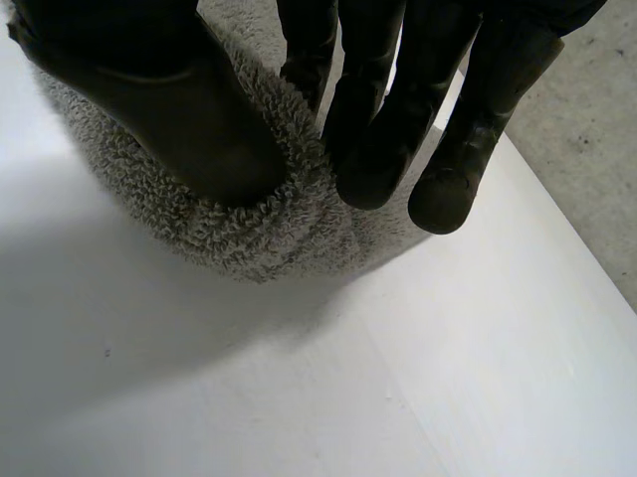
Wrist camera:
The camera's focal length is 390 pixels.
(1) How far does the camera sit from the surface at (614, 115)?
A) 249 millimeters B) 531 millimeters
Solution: B) 531 millimeters
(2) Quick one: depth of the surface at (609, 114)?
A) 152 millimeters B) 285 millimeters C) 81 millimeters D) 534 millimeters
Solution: D) 534 millimeters
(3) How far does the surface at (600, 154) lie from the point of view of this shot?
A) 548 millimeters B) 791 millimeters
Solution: A) 548 millimeters
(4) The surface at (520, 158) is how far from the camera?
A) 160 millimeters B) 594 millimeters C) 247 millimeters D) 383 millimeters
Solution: B) 594 millimeters
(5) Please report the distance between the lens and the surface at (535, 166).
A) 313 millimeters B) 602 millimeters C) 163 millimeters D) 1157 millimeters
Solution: B) 602 millimeters
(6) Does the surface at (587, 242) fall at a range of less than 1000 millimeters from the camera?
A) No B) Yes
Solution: B) Yes
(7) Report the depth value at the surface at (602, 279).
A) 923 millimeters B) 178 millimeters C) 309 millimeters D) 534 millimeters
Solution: D) 534 millimeters
